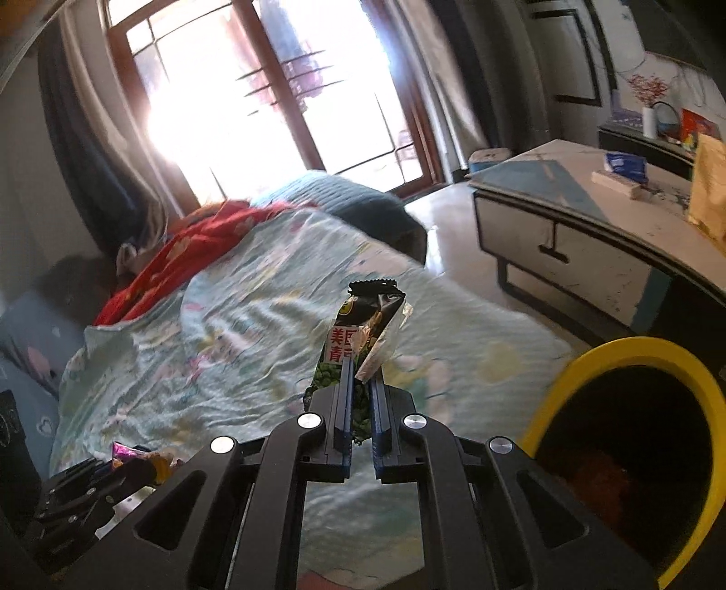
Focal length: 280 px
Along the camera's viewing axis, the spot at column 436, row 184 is 195.8 cm out.
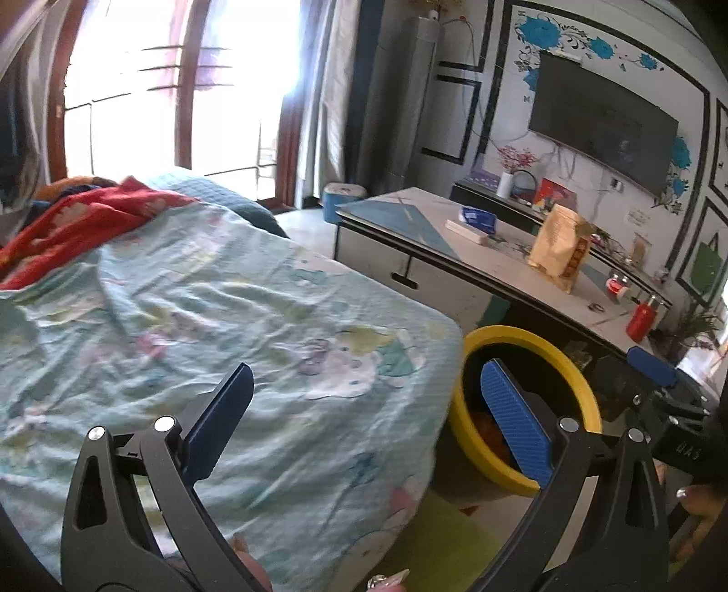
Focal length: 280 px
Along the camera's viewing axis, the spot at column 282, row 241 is 41.9 cm out.
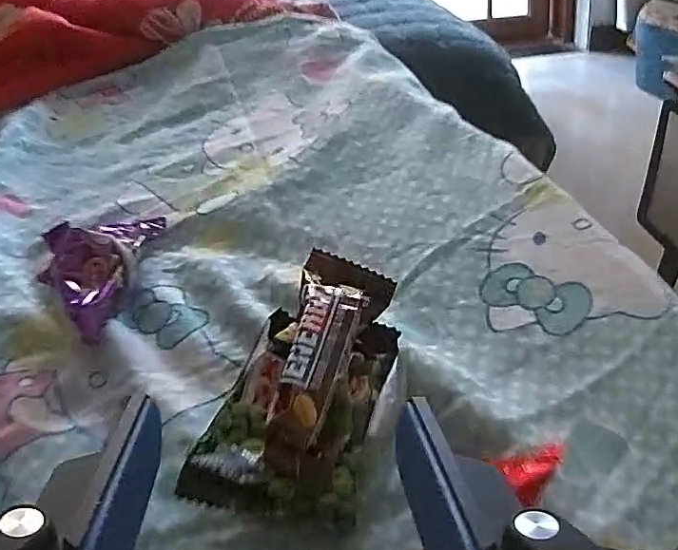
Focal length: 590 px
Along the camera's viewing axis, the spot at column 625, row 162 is 134.4 cm out.
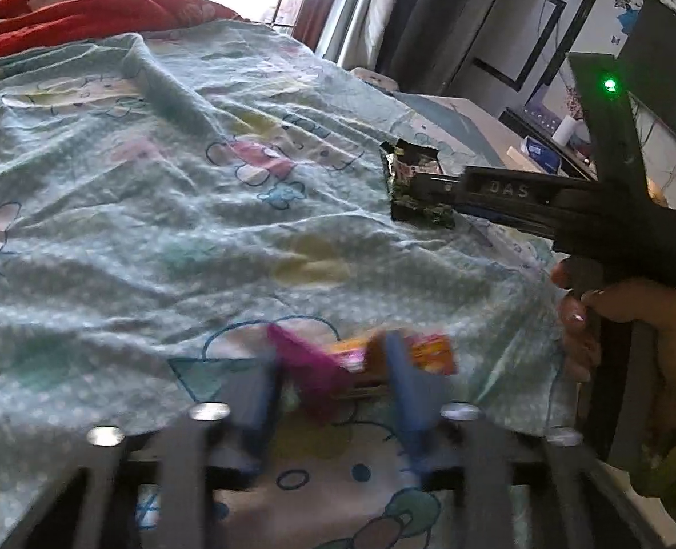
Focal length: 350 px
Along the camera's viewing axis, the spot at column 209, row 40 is 33.3 cm out.
